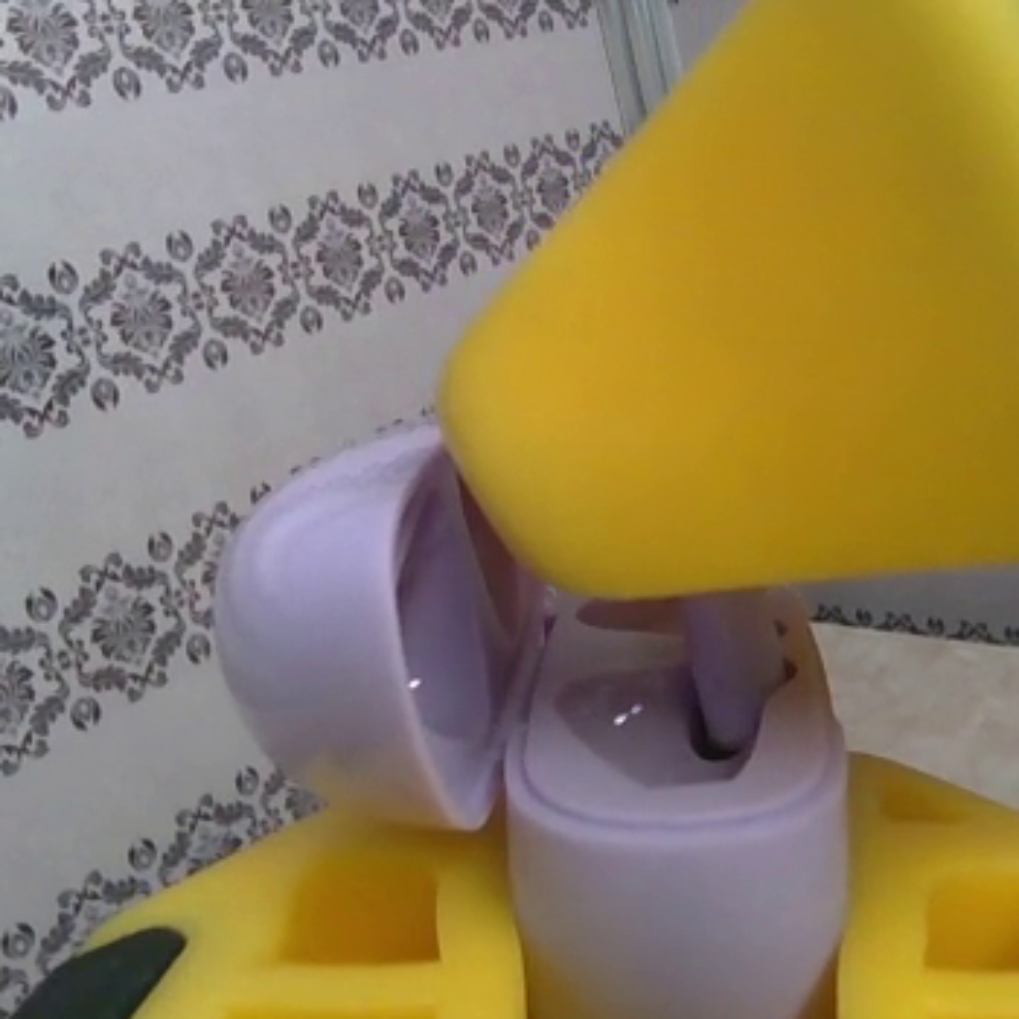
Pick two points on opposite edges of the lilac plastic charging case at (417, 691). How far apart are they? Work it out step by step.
Actual span ≈ 2.2 cm
Edges: (284, 488), (493, 807)
Apparent span = √((493 − 284)² + (807 − 488)²) = 381 px
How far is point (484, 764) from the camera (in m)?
0.069
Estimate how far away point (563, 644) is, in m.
0.078
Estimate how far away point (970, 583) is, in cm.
81.9
